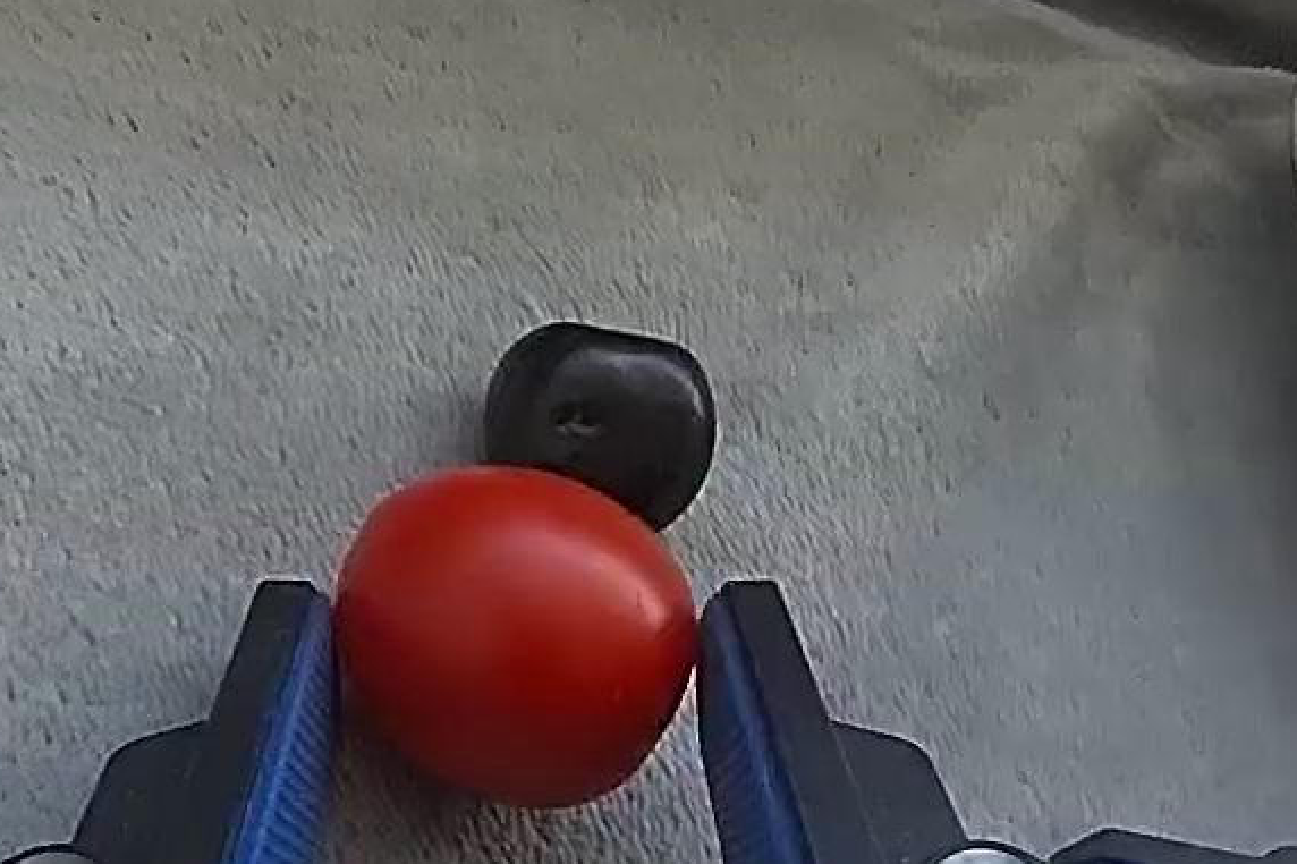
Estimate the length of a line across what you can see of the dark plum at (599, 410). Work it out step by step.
Real span ≈ 2.5 cm
Endpoints: (495, 371), (715, 455)
Span in the image = sqrt((715 - 495)^2 + (455 - 371)^2) = 235 px
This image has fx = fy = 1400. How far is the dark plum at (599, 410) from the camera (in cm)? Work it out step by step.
Distance from the camera = focal length * real span / span in the image = 1400 * 2.5 / 235 = 14.9 cm
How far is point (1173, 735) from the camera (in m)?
0.164
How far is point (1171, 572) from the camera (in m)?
0.182
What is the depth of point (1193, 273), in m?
0.230
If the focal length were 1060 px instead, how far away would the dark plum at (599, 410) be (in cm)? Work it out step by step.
Distance from the camera = focal length * real span / span in the image = 1060 * 2.5 / 235 = 11.3 cm
